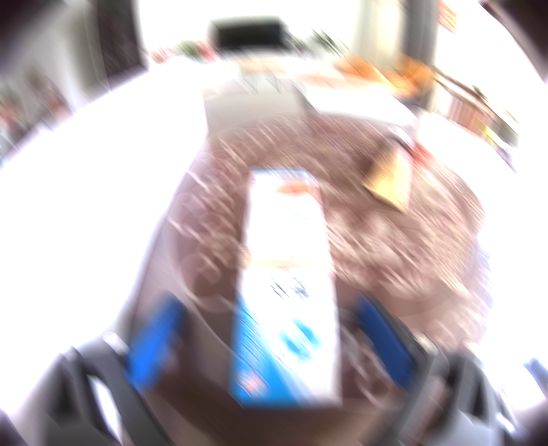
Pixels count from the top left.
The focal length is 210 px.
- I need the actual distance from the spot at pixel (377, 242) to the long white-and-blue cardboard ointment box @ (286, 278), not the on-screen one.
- 0.085 m.
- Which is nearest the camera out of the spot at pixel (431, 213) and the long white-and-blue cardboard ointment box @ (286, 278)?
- The long white-and-blue cardboard ointment box @ (286, 278).
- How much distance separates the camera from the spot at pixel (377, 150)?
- 0.220 m.
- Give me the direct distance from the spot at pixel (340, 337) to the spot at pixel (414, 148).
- 0.287 m.
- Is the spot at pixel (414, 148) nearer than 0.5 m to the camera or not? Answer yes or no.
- Yes.
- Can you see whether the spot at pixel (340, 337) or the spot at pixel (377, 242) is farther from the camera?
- The spot at pixel (377, 242).
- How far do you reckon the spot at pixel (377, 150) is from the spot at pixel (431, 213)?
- 0.106 m.
